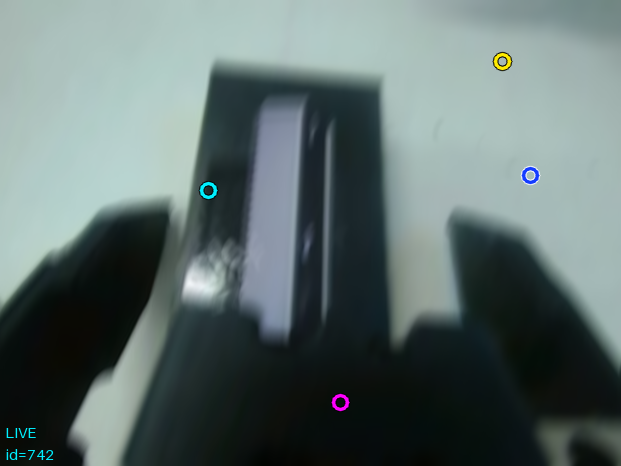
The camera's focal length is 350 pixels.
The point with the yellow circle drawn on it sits 0.16 m from the camera.
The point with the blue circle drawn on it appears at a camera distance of 0.14 m.
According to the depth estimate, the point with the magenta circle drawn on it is 0.04 m from the camera.
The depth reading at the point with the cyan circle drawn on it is 0.11 m.
